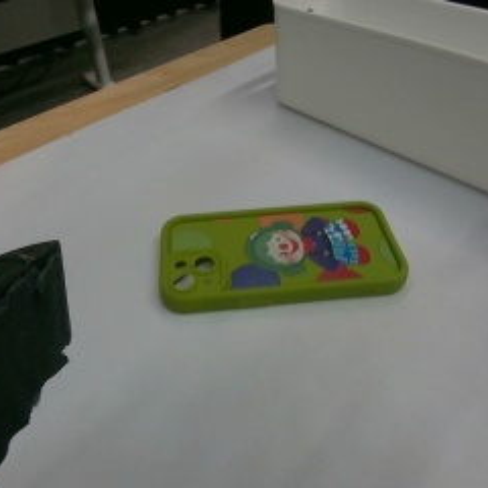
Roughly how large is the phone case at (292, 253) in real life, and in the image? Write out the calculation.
True span ≈ 14.8 cm
Edges: (162, 266), (397, 244)
Span in the image = √((397 − 162)² + (266 − 244)²) = 236 px
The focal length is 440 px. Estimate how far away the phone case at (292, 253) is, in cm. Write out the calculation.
Distance from the camera = focal length × true span ÷ span in the image = 440 × 14.8 ÷ 236 = 27.6 cm
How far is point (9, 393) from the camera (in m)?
0.07
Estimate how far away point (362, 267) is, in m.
0.27
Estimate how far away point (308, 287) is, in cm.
25.8
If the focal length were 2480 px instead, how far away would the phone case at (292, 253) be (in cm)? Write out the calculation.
Distance from the camera = focal length × true span ÷ span in the image = 2480 × 14.8 ÷ 236 = 155.5 cm
